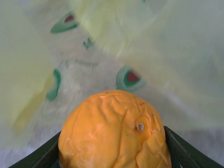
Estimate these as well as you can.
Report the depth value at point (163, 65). 0.157 m
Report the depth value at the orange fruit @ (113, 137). 0.065 m
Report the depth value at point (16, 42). 0.229 m
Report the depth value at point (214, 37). 0.162 m
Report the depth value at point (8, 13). 0.277 m
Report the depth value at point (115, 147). 0.063 m
